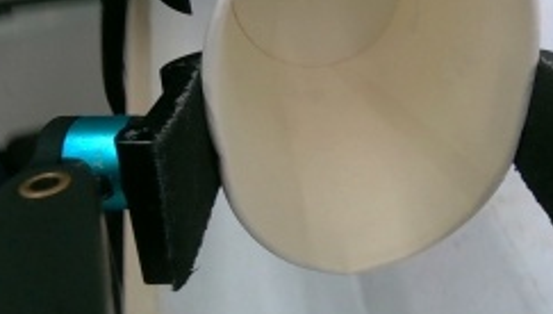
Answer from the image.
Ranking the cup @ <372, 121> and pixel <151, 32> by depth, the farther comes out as pixel <151, 32>.
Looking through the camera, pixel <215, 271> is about 0.207 m away.
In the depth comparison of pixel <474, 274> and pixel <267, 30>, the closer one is pixel <267, 30>.
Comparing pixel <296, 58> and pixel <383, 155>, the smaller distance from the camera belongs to pixel <383, 155>.
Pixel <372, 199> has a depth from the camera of 0.116 m.
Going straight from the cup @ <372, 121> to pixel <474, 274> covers 0.094 m.
